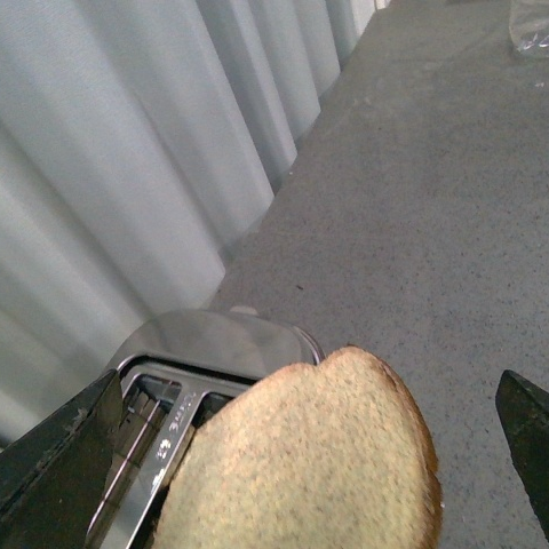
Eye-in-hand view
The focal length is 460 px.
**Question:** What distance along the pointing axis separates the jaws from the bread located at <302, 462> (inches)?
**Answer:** 1.5 in

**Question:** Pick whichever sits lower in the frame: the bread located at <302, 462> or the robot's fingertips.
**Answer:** The bread located at <302, 462>

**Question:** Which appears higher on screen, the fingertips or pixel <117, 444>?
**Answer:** The fingertips

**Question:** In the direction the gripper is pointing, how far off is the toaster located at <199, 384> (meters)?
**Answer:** 0.128 m

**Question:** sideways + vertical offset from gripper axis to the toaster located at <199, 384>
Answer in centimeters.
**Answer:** Left by 4.6 cm; down by 12.1 cm

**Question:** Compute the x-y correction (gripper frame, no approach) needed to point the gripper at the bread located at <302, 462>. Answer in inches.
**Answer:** Right by 0.3 in; down by 3.0 in

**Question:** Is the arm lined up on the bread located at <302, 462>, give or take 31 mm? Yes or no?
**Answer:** No

